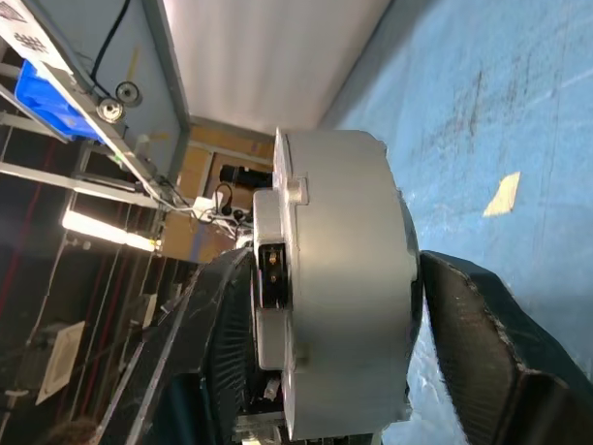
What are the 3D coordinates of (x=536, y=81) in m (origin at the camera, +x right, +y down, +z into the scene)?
(0.145, -0.085, 0.230)

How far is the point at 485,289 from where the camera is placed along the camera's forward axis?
7.5 centimetres

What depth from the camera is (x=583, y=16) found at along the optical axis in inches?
8.11

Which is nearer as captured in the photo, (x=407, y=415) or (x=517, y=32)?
(x=407, y=415)

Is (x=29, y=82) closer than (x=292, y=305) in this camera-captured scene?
No

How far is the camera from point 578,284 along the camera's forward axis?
17.0cm

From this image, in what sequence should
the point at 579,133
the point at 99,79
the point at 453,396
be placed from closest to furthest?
the point at 453,396 < the point at 579,133 < the point at 99,79

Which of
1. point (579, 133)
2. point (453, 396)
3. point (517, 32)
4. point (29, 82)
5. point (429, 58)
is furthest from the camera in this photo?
point (29, 82)

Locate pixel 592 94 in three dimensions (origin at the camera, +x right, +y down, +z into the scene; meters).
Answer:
(0.145, -0.063, 0.187)

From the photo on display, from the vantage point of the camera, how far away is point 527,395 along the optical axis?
0.06 meters

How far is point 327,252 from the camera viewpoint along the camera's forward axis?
87 mm

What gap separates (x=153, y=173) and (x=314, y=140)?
0.86 metres

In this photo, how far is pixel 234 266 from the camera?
8.4 centimetres

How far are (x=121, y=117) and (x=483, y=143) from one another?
0.54 metres

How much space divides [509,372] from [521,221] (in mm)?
175

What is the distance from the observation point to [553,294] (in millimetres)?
181

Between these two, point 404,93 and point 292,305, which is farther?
point 404,93

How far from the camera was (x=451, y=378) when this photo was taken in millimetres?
82

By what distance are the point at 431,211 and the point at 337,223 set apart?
253 mm

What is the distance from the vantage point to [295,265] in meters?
0.09

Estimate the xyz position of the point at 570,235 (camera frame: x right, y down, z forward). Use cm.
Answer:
(12.9, 0.6, 17.9)

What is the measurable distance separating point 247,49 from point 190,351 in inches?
38.15

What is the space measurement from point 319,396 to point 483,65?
0.30m
